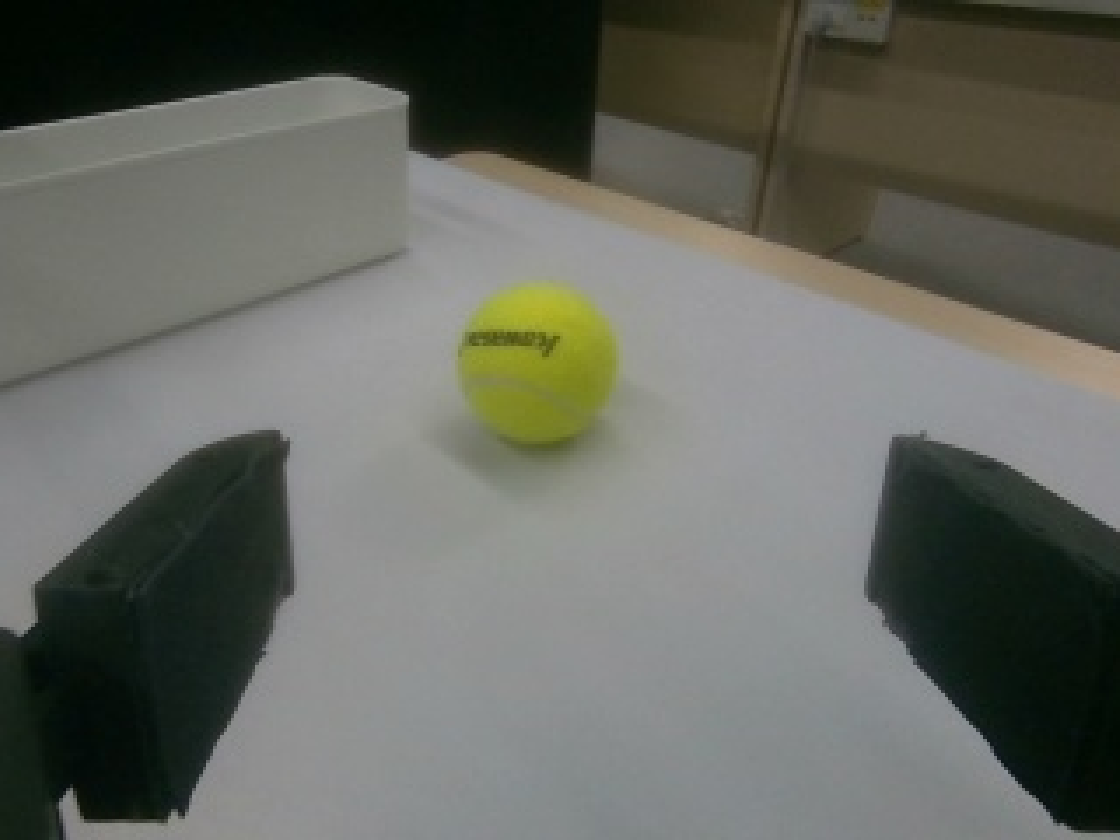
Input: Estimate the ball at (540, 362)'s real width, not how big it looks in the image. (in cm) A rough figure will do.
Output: Close to 6 centimetres.
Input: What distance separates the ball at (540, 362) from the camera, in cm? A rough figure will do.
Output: It's roughly 29 centimetres from the lens.
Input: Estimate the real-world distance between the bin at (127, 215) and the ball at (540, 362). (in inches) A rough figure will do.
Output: Roughly 9 inches.
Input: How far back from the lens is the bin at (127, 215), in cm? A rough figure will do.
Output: Estimated at 37 centimetres.
